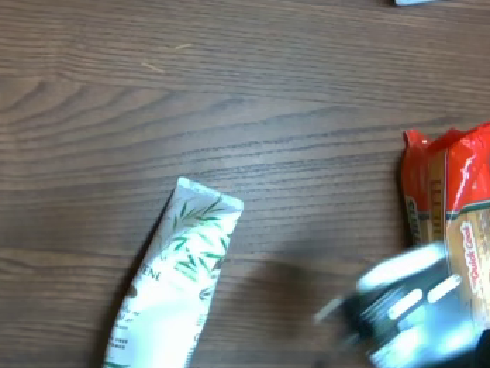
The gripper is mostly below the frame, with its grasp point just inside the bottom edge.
- fingertip advance needed to reach the packet located at (162, 313) (cm): 16
- lateral correction for the packet located at (162, 313): left
